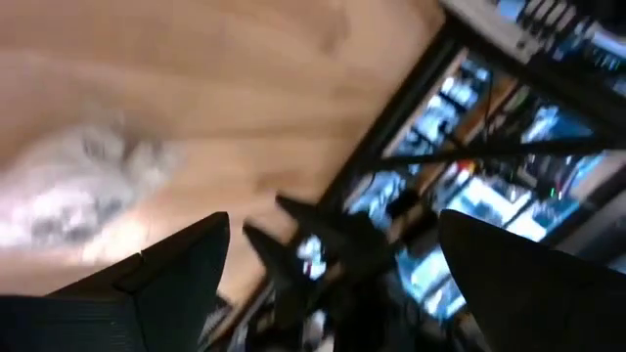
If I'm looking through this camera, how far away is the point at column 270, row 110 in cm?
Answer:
27.4
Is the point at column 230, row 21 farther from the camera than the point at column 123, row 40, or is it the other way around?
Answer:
point at column 230, row 21
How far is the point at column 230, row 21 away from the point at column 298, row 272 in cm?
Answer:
18.4
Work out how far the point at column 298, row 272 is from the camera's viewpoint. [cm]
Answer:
25.2
